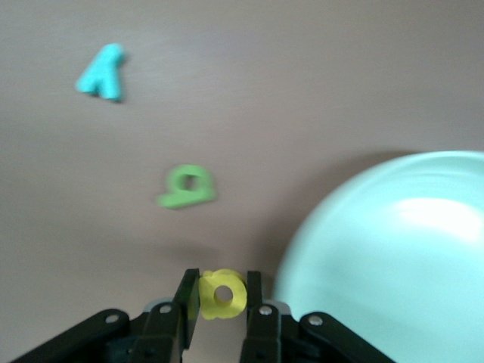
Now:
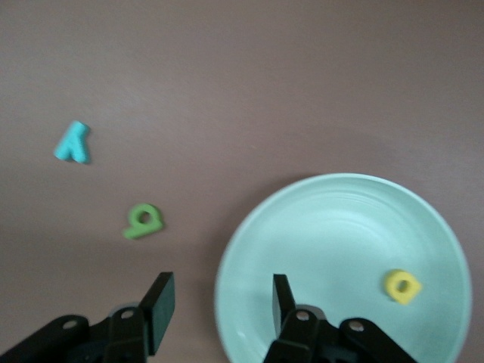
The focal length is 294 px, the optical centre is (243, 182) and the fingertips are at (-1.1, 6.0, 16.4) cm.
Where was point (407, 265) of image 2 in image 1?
out of view
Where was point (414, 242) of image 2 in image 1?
out of view
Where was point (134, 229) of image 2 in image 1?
[174, 196]
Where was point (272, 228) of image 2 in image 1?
[356, 221]
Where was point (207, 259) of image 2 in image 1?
[267, 246]
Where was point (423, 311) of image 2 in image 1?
out of view
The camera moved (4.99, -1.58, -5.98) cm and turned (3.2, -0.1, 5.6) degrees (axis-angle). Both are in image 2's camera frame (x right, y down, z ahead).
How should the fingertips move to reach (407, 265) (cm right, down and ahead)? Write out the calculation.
Match in image 1: out of view, so can't triangulate
Estimated depth ≈ 24.6 cm
Right of the camera = (x − centre x) × depth / focal length = (407 − 243) × 24.6 / 294 = 13.7 cm
Down from the camera = (y − centre y) × depth / focal length = (265 − 182) × 24.6 / 294 = 6.9 cm
From the fingertips = (right, down, depth) − fingertips = (13.7, 6.9, 24.6) − (-1.1, 6.0, 16.4) = (14.8, 0.9, 8.2) cm
If I closed now, would that point be between the fingertips? no
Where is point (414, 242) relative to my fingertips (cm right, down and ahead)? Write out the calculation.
Match in image 1: out of view, so can't triangulate
Estimated depth ≈ 24.2 cm
Right of the camera = (x − centre x) × depth / focal length = (414 − 243) × 24.2 / 294 = 14.1 cm
Down from the camera = (y − centre y) × depth / focal length = (242 − 182) × 24.2 / 294 = 4.9 cm
From the fingertips = (right, down, depth) − fingertips = (14.1, 4.9, 24.2) − (-1.1, 6.0, 16.4) = (15.2, -1.1, 7.8) cm
If I closed now, would that point be between the fingertips? no
